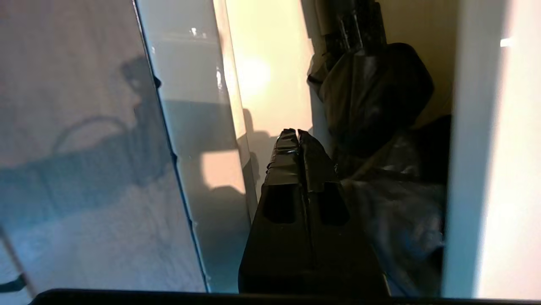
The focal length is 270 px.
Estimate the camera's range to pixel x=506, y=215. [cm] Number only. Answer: 12.0
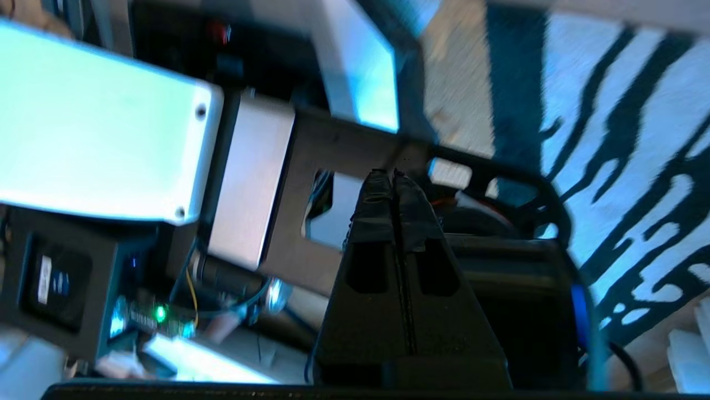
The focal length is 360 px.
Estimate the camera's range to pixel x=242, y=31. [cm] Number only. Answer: 42.4
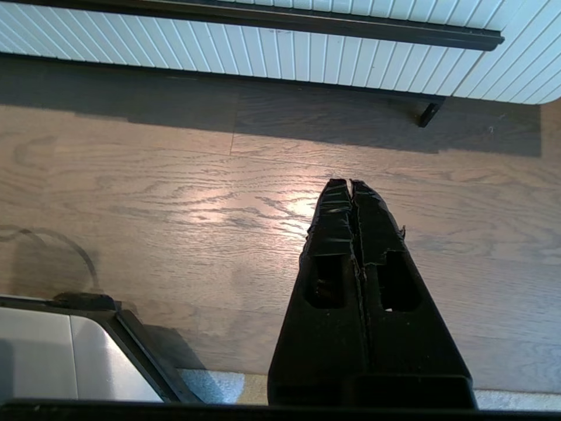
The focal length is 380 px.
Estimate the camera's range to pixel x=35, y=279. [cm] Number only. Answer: 65.8
